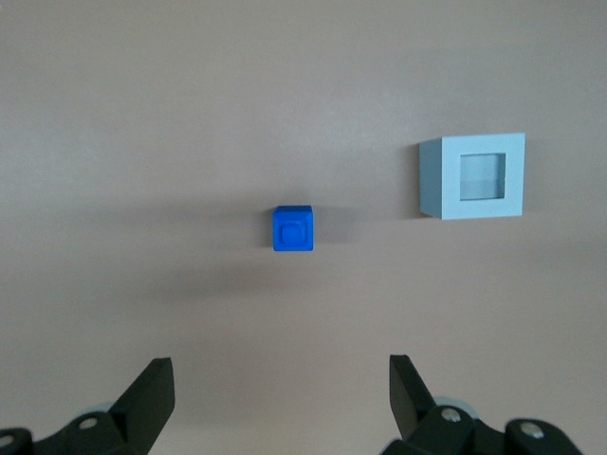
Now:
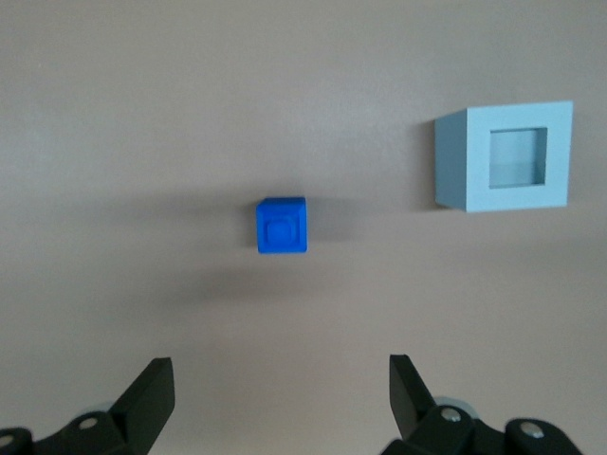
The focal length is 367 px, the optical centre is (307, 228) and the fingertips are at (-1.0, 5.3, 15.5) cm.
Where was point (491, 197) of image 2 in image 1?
[462, 208]
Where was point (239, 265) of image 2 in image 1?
[255, 262]
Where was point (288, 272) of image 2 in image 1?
[296, 269]
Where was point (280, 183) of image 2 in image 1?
[290, 194]
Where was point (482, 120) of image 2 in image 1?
[453, 147]
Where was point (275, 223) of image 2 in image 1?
[288, 227]
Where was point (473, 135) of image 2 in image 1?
[447, 158]
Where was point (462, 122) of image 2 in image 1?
[439, 148]
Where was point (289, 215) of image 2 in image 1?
[299, 220]
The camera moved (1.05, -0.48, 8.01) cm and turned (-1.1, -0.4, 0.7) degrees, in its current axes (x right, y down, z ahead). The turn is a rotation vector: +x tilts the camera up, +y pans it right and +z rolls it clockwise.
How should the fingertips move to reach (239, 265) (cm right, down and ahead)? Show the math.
Same point in image 1: (255, 262)
Lens distortion: small
Corrected for the turn = (255, 262) rotated by (1.1, 0.4, -0.7) degrees = (258, 255)
Parallax in x = 258 − 239 = 19 px
Pixels from centre = 258 − 307 = -49 px
Depth = (focal length × move right − pixels from centre × move ahead) / parallax = (367 × 1.05 − (-49) × 8.01) / 19 = (385.35 − (-392.49)) / 19 = 777.84 / 19 = 40.9 cm
Right of the camera = (x − centre x) × depth / focal length = (239 − 307) × 40.9 / 367 = -7.6 cm
Down from the camera = (y − centre y) × depth / focal length = (265 − 228) × 40.9 / 367 = 4.1 cm
Offset = (right, down, depth) − fingertips = (-7.6, 4.1, 40.9) − (-1.0, 5.3, 15.5) = (-6.6, -1.2, 25.4) cm
Between the fingers? no
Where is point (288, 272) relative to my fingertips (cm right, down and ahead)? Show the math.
Same point in image 1: (296, 269)
Lens distortion: small
Corrected for the turn = (296, 269) rotated by (1.1, 0.4, -0.7) degrees = (299, 262)
Parallax in x = 299 − 288 = 11 px
Pixels from centre = 299 − 307 = -8 px
Depth = (focal length × move right − pixels from centre × move ahead) / parallax = (367 × 1.05 − (-8) × 8.01) / 11 = (385.35 − (-64.08)) / 11 = 449.43 / 11 = 40.9 cm
Right of the camera = (x − centre x) × depth / focal length = (288 − 307) × 40.9 / 367 = -2.1 cm
Down from the camera = (y − centre y) × depth / focal length = (272 − 228) × 40.9 / 367 = 4.9 cm
Offset = (right, down, depth) − fingertips = (-2.1, 4.9, 40.9) − (-1.0, 5.3, 15.5) = (-1.1, -0.4, 25.4) cm
Between the fingers? no
